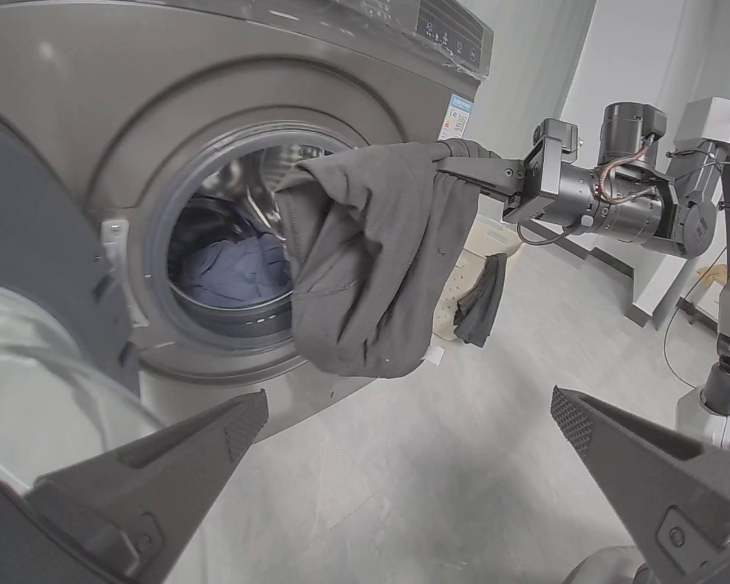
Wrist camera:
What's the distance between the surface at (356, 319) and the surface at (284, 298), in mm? 289 millimetres
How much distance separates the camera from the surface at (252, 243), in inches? 24.4 inches
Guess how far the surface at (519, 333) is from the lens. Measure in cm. 113.0 centimetres
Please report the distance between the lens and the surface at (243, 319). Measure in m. 0.479 metres
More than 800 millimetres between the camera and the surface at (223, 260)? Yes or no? no
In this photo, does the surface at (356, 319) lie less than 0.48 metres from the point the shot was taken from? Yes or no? yes
